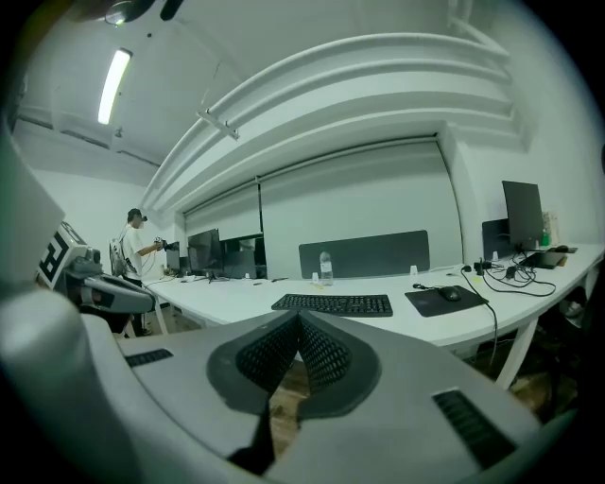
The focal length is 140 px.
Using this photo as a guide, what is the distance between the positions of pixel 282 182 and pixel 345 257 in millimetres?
961

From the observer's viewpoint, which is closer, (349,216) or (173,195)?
(349,216)

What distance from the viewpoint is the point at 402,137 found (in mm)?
893

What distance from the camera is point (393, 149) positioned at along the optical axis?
3.107 ft

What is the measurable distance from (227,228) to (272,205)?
2.377ft

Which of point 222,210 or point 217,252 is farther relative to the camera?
point 222,210

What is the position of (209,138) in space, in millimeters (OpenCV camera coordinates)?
(-858, -941, 1009)

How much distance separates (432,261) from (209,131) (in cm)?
219.4

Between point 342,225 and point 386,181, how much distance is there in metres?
0.50

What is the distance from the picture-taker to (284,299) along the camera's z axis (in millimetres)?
604

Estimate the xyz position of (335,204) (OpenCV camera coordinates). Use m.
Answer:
(0.271, -0.299, 1.151)

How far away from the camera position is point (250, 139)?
1.11m

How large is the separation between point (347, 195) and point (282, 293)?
89.5 centimetres

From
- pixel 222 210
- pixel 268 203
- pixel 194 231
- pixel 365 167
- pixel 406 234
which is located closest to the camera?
pixel 406 234

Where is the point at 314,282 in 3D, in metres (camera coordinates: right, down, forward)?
(0.076, 0.271, 0.900)

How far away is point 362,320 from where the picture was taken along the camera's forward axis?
0.38 m

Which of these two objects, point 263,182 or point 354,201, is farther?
point 263,182

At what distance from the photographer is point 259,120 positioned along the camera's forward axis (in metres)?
1.04

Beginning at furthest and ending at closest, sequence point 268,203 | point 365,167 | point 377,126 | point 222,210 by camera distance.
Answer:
point 222,210 → point 268,203 → point 365,167 → point 377,126

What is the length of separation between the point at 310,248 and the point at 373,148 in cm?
99.0

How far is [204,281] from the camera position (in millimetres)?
1196

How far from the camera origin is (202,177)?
1523mm

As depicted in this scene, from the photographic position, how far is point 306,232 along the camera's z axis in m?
1.25
